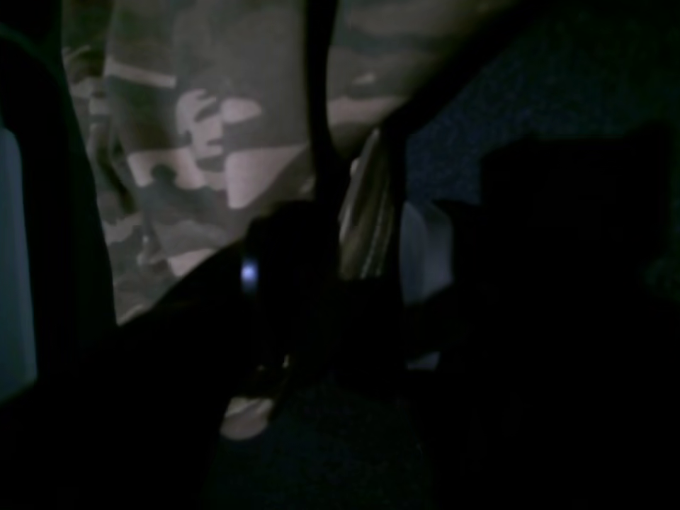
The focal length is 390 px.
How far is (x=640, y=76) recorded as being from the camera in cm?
7.8

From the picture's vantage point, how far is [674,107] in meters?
0.076

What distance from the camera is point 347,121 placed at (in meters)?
0.104

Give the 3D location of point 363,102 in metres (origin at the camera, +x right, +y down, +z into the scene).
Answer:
(0.006, -0.039, 0.099)

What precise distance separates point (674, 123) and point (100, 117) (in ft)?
0.865

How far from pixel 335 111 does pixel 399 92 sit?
0.018 m

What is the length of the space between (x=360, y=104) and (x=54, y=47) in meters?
0.336

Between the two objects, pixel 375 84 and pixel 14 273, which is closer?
pixel 375 84

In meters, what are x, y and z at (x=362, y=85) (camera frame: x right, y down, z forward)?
(0.006, -0.042, 0.095)

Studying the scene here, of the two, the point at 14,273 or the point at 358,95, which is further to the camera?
the point at 14,273

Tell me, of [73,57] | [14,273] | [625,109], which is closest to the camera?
[625,109]

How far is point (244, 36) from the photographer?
0.103 metres

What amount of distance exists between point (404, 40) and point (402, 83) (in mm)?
10

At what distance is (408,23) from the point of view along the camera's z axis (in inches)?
3.24

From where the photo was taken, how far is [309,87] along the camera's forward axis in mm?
103

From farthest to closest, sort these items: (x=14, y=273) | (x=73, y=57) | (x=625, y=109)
1. (x=14, y=273)
2. (x=73, y=57)
3. (x=625, y=109)

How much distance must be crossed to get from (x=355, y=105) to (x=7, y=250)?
0.588 metres

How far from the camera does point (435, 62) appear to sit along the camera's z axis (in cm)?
8.8

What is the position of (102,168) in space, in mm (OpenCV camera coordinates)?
(-144, -53, 241)

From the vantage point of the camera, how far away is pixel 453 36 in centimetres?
8.2

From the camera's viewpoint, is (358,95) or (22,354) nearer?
(358,95)

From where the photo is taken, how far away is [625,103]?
81 mm

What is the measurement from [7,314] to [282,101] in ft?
1.989
